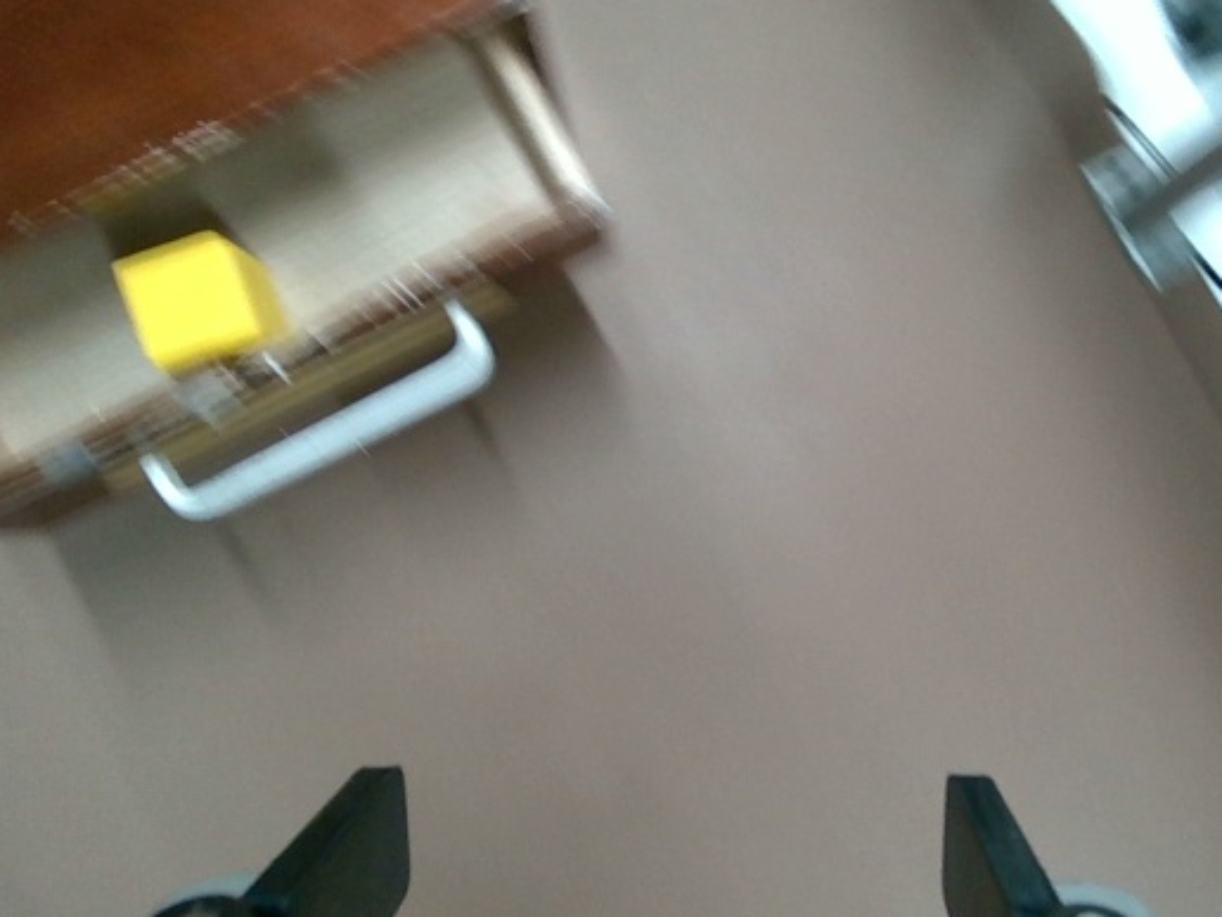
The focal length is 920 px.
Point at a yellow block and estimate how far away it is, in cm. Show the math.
Location: (200, 295)
Edge pixels: (132, 322), (269, 276)
Size in pixels = √((269 - 132)² + (322 - 276)²) = 145 px
Physical size ≈ 6.4 cm
Distance = focal length × physical size / size in pixels = 920 × 6.4 / 145 = 40.6 cm
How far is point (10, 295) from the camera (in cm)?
45.7
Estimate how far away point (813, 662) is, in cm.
58.8
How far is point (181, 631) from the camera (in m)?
0.563
